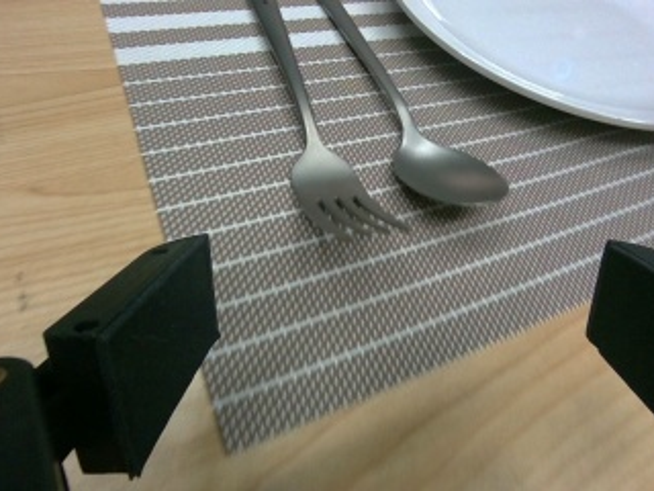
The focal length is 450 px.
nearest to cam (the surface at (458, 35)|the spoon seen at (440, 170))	the spoon seen at (440, 170)
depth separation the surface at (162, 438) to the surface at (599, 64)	111 mm
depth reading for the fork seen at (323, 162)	160 mm
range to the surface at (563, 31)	233 mm
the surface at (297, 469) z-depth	105 mm
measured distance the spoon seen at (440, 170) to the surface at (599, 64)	134 mm
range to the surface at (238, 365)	118 mm
